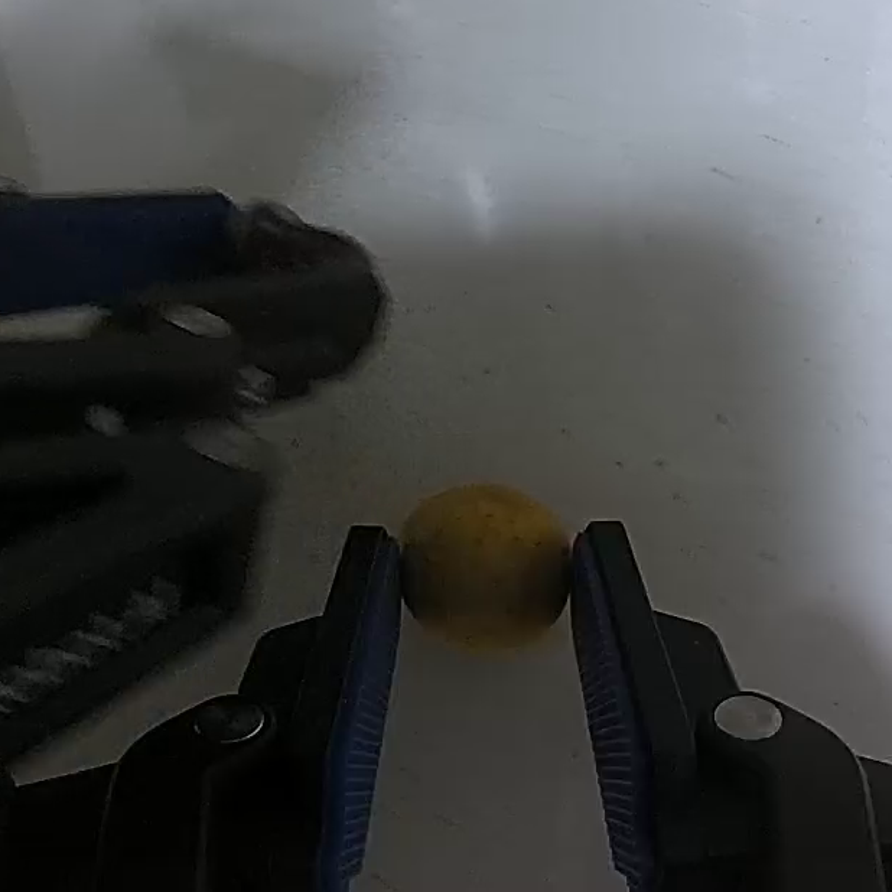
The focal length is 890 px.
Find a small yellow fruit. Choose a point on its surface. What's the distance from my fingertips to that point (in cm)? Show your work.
Where the fingertips would meet: at (489, 560), depth ≈ 12.9 cm
Small yellow fruit: at (488, 550), depth ≈ 12.0 cm
Forward = object depth - fingertip depth = 12.0 - 12.9 = -0.9 cm
Right of the fingertips ≈ 0.0 cm
Down from the fingertips ≈ -0.4 cm
Total distance = √(forward² + right² + down²) = √((-0.9)² + 0.0² + (-0.4)²) = 1.0 cm
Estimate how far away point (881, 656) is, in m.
0.120
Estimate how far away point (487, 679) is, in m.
0.134
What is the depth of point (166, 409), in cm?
8.6
